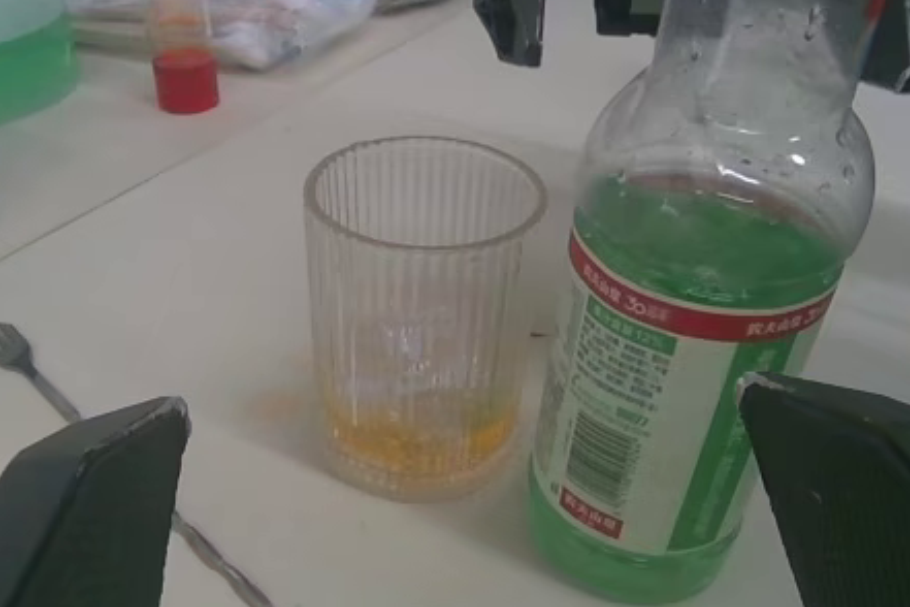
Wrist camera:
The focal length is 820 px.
The physical width of the cap at pixel <186, 71> comes out to 35 millimeters.
distance from the bottle at pixel <723, 213> to the cap at pixel <186, 71> is roughly 388 millimeters
